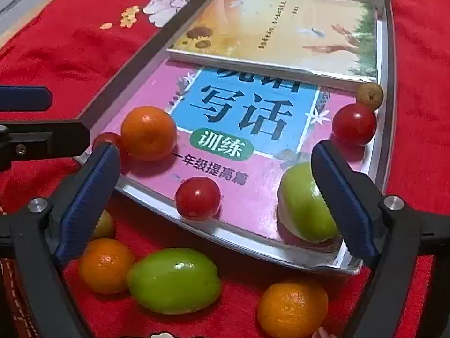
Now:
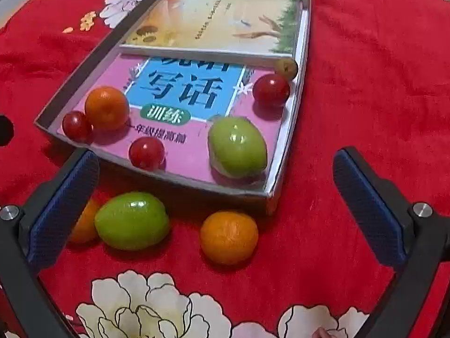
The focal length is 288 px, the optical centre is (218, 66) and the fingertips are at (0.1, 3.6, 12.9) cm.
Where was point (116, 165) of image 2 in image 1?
[160, 215]
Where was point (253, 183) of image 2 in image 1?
[330, 246]
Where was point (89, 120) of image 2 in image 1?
[126, 147]
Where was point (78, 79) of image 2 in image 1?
[115, 88]
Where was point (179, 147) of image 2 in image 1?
[238, 189]
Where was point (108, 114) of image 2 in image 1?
[151, 143]
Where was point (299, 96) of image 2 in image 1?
[388, 135]
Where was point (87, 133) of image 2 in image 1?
[123, 161]
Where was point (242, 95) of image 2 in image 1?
[317, 124]
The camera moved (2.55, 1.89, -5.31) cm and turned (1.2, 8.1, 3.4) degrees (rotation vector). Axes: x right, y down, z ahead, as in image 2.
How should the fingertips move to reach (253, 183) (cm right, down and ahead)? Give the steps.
Same point in image 1: (330, 246)
Lens distortion: too large to triangulate
Depth ≈ 19.2 cm
Right of the camera ≈ 2.5 cm
Down from the camera ≈ 8.3 cm
Offset = (right, down, depth) - fingertips = (2.5, 8.3, 19.2) - (0.1, 3.6, 12.9) = (2.4, 4.7, 6.3) cm
If I closed now, would that point be between the fingertips? no
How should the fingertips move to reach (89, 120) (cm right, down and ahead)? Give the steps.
Same point in image 1: (126, 147)
Lens distortion: large, but it mostly cancels out here
Without the rotation = (126, 147) rotated by (-1.2, -8.1, -3.4) degrees = (84, 165)
Shift in y = 165 - 120 = 45 px
Pixels from centre = 165 - 66 = 99 px
Depth = (focal length · move down - pixels from centre · move ahead) / shift = (288 · 1.89 - 99 · (-5.31)) / 45 = (544.32 - (-525.69)) / 45 = 1070.01 / 45 = 23.8 cm
Right of the camera ≈ -11.6 cm
Down from the camera ≈ 4.8 cm
Offset = (right, down, depth) - fingertips = (-11.6, 4.8, 23.8) - (0.1, 3.6, 12.9) = (-11.7, 1.2, 10.9) cm
If I closed now, would that point be between the fingertips? no
